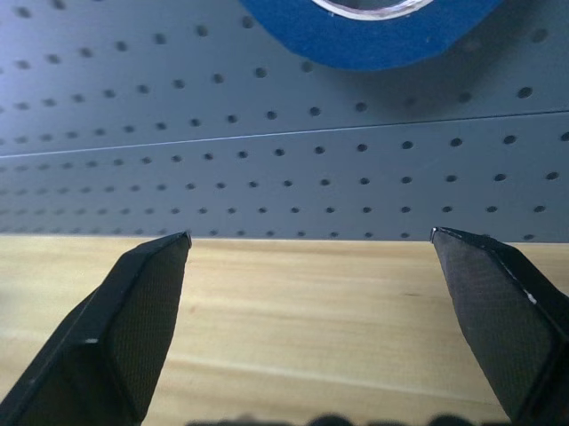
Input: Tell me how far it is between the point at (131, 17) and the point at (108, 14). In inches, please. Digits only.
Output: 0.5
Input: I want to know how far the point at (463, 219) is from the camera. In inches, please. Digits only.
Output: 8.2
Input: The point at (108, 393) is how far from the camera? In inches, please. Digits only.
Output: 2.4
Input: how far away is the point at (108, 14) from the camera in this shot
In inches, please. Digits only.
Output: 6.8
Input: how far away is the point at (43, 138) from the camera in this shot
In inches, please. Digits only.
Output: 9.9
